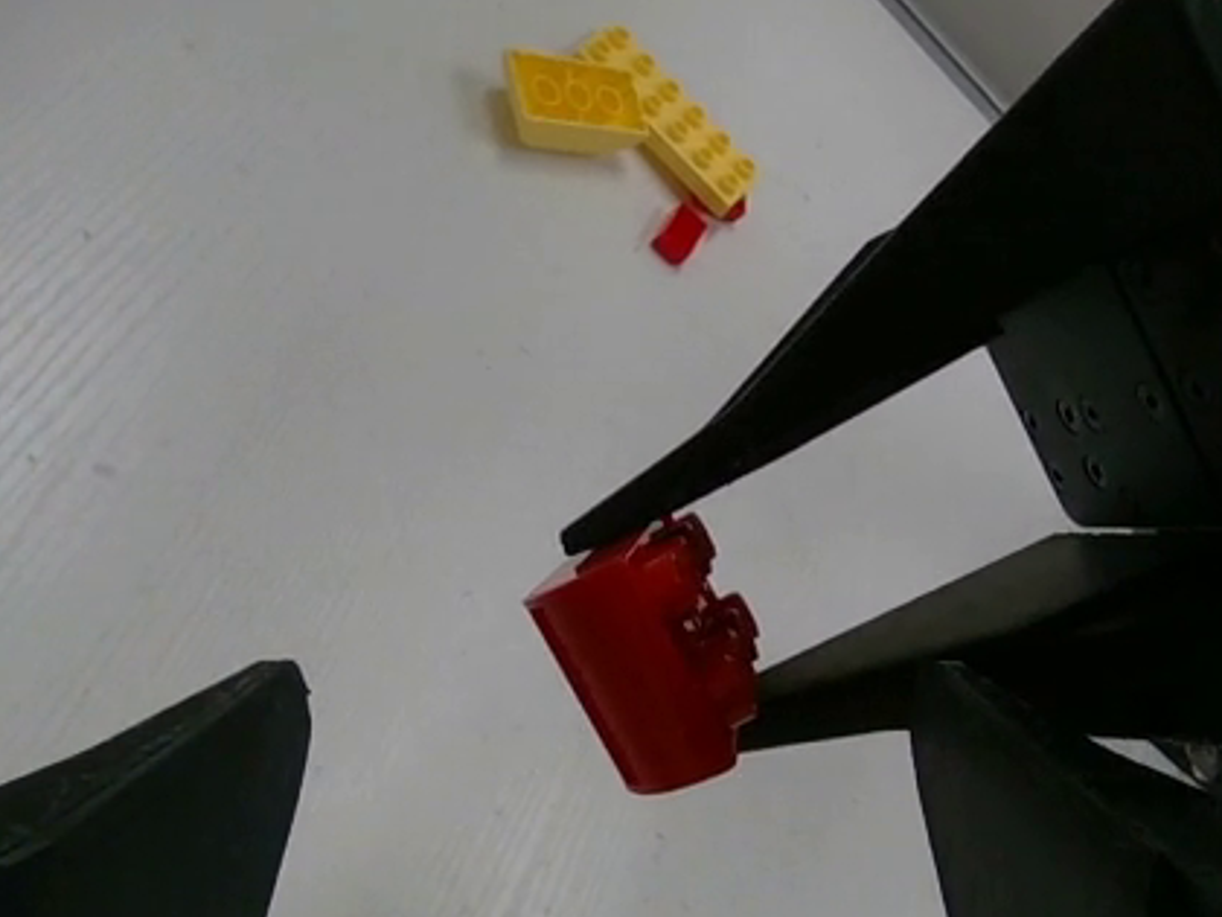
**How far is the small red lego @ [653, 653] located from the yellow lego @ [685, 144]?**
0.404 meters.

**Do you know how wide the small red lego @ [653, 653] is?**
0.027 meters.

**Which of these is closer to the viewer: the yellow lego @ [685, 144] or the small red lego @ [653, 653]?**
The small red lego.

